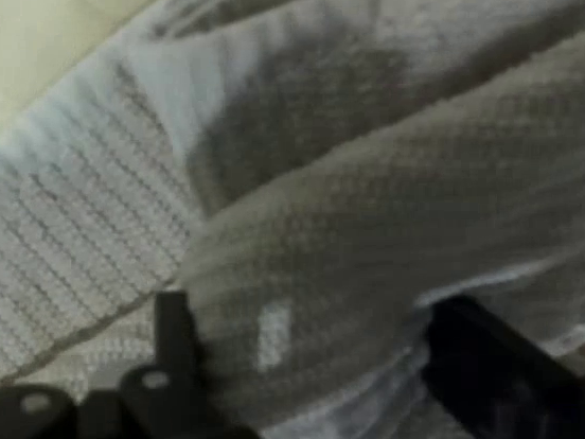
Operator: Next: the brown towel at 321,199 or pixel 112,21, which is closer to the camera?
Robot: The brown towel at 321,199
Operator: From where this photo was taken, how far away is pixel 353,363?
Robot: Roughly 14.7 centimetres
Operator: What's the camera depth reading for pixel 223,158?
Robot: Roughly 15.9 centimetres
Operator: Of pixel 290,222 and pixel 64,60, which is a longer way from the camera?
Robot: Pixel 64,60
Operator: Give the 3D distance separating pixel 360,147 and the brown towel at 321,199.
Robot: Roughly 1.3 centimetres
